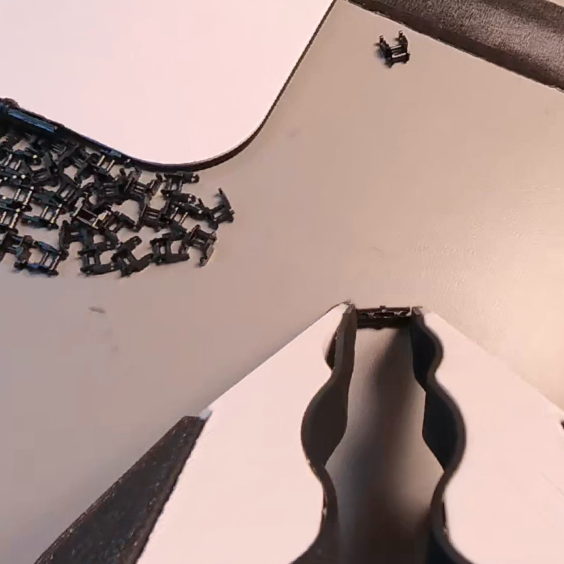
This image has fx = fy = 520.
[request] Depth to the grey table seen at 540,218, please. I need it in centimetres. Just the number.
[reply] 15.8
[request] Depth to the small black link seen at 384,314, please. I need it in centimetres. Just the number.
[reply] 15.1
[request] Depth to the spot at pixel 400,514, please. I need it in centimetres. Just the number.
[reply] 13.2
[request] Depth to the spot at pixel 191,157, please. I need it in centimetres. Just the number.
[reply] 17.5
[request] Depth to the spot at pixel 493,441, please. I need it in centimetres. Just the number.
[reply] 8.2
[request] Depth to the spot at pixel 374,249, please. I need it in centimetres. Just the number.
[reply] 16.1
